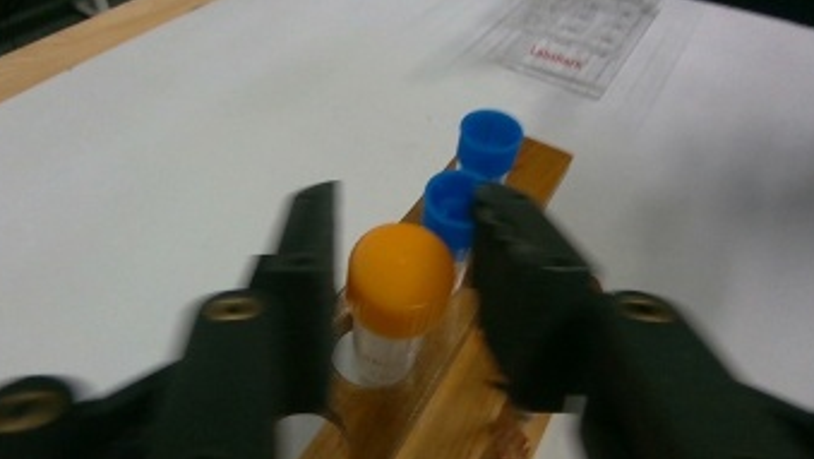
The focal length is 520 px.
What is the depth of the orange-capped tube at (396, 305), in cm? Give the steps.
Physical span ~ 1.7 cm
Endpoints: (349, 305), (445, 305)
Apparent span = 445 - 349 = 96 px
Depth = focal length * physical span / apparent span = 520 * 1.7 / 96 = 9.2 cm
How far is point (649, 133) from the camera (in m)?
0.34
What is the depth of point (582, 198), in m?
0.29
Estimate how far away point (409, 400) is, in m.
0.12
